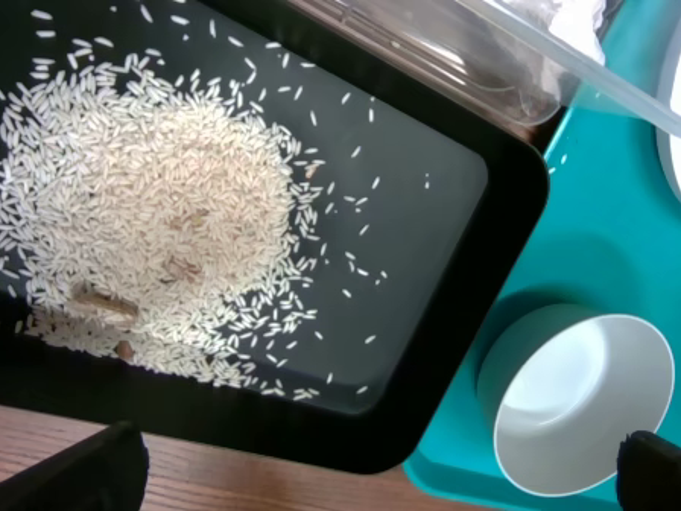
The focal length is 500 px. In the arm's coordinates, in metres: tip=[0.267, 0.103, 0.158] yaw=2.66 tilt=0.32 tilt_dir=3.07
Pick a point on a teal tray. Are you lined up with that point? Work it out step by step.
Teal tray: at (620, 256)
Spot straight below the gripper: (285, 237)
Error right in the picture ≈ 0.209 m
Error up in the picture ≈ -0.025 m
Picture right, in the arm's axes = (cos(yaw), sin(yaw)) = (cos(2.66), sin(2.66)) = (-0.886, 0.463)
Picture up, in the arm's axes = (-sin(yaw), cos(yaw)) = (-0.463, -0.886)
Move = error right × picture right + error up × picture up = 0.209 × (-0.886, 0.463) + (-0.025) × (-0.463, -0.886) = (-0.174, 0.119) m
Target = tip + move = (0.267, 0.103) + (-0.174, 0.119) = (0.093, 0.222) m
Distance to move = √((-0.174)² + 0.119²) = 0.211 m
Lined up (within 0.02 m)? 0.211 ≥ 0.02, so no
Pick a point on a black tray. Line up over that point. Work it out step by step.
Black tray: at (449, 233)
Spot straight below the gripper: (285, 237)
Error right in the picture ≈ 0.089 m
Error up in the picture ≈ -0.003 m
Picture right, in the arm's axes = (cos(yaw), sin(yaw)) = (cos(2.66), sin(2.66)) = (-0.886, 0.463)
Picture up, in the arm's axes = (-sin(yaw), cos(yaw)) = (-0.463, -0.886)
Move = error right × picture right + error up × picture up = 0.089 × (-0.886, 0.463) + (-0.003) × (-0.463, -0.886) = (-0.077, 0.044) m
Target = tip + move = (0.267, 0.103) + (-0.077, 0.044) = (0.190, 0.147) m
Distance to move = √((-0.077)² + 0.044²) = 0.089 m
Lined up to begin with (within 0.02 m)? 0.089 ≥ 0.02, so no
